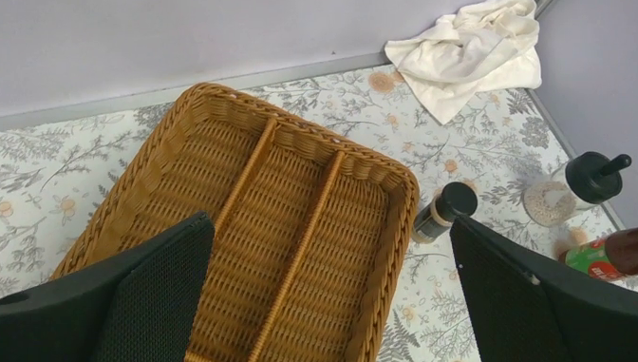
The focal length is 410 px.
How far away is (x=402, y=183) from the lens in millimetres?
481

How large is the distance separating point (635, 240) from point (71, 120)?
0.66m

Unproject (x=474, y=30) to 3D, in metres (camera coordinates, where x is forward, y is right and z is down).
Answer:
(0.616, 0.242, -0.234)

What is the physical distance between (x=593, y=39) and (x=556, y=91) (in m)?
0.11

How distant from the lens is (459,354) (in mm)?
465

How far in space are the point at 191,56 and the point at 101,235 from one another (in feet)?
0.81

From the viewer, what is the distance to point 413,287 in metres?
0.49

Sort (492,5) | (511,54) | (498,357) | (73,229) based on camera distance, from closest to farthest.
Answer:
(498,357) < (73,229) < (511,54) < (492,5)

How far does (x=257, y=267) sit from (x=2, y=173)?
0.29 metres

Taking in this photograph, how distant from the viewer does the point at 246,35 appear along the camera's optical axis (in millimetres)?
518

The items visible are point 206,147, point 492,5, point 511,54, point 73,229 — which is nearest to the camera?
point 73,229

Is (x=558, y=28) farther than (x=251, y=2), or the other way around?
(x=558, y=28)

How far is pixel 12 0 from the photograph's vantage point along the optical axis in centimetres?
36.9

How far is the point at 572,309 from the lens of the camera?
0.07 meters

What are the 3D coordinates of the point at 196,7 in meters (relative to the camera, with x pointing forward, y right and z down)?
(0.448, -0.134, -0.191)

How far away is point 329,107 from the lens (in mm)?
575

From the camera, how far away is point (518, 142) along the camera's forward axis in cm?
61.9

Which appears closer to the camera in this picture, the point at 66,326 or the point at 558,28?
the point at 66,326

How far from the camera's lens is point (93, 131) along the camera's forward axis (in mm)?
492

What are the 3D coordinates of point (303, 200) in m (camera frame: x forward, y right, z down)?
(0.497, -0.018, 0.024)

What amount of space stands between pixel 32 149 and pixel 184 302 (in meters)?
0.45

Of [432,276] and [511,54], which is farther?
[511,54]

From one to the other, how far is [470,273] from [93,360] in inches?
3.98
